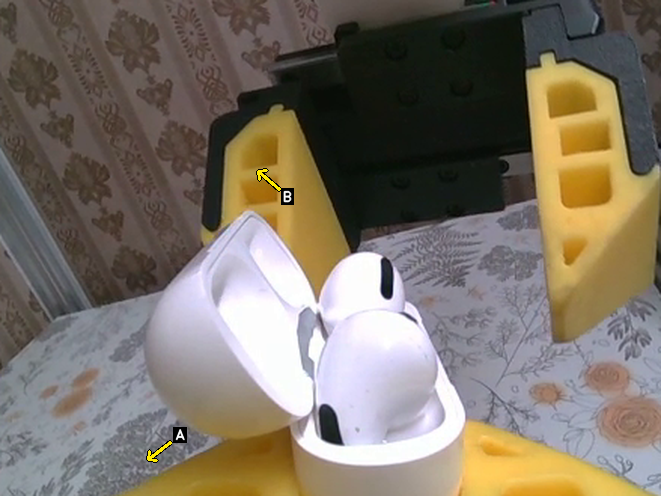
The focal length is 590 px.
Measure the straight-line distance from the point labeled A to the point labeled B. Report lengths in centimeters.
37.4 centimetres
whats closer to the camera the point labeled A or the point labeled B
The point labeled B is the nearer one.
